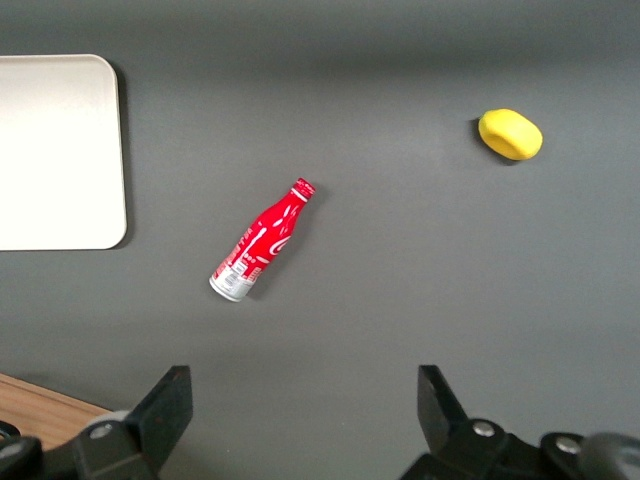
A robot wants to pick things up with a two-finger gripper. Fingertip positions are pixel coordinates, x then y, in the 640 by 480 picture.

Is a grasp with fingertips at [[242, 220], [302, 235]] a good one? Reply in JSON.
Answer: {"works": true}

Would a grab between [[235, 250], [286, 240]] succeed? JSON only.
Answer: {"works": false, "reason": "too_narrow"}

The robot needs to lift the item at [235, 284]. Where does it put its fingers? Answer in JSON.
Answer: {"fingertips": [[245, 222], [286, 255]]}

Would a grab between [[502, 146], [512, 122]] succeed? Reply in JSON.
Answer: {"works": false, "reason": "too_narrow"}

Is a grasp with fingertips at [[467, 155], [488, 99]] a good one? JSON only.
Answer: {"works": false, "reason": "slips"}

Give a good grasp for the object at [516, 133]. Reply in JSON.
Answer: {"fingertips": [[493, 156], [522, 114]]}

